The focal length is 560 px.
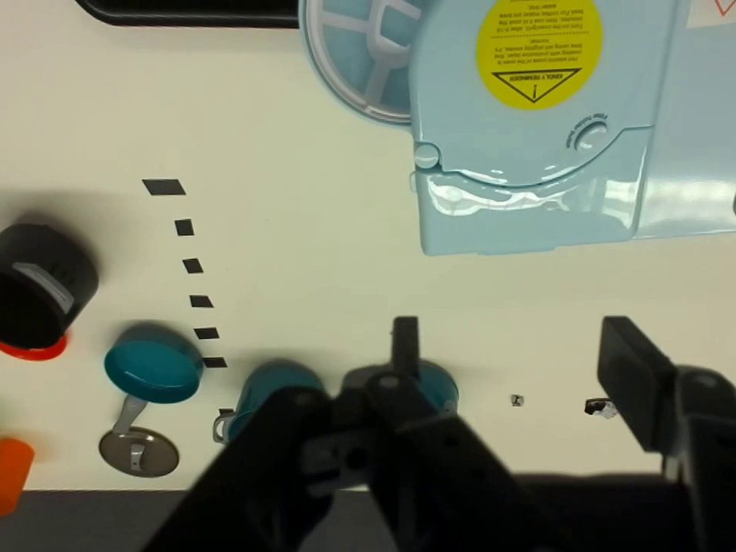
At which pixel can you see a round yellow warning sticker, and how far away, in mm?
[540,50], 292 mm

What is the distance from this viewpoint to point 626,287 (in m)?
0.635

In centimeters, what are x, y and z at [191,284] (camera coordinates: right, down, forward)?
(-20.6, 1.0, 67.4)

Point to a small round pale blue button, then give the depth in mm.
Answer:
[592,138], 316 mm

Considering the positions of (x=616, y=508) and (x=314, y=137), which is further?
(x=314, y=137)

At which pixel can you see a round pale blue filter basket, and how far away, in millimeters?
[363,68], 344 millimeters

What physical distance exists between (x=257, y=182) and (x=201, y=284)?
0.515ft

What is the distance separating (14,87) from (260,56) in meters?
0.237

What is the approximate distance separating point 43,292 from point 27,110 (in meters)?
0.175

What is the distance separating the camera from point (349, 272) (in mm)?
648

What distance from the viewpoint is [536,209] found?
13.66 inches

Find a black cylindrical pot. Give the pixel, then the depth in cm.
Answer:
(21, 288), 55.8 cm

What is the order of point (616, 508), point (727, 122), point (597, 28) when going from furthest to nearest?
point (727, 122)
point (597, 28)
point (616, 508)

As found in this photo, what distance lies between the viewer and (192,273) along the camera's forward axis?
2.175ft

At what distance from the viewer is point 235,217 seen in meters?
0.613

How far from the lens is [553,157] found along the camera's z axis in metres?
0.325

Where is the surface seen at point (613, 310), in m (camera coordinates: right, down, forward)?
(0.294, 0.041, 0.656)

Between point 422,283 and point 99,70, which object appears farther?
point 422,283

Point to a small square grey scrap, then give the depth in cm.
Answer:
[516,400], 76.2 cm

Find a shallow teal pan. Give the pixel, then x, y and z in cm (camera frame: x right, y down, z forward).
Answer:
(152, 365), at (-27.1, 11.3, 73.1)

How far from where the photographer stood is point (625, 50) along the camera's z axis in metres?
0.289

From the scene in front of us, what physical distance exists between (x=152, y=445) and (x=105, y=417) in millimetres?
77

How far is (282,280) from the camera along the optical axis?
2.166 feet
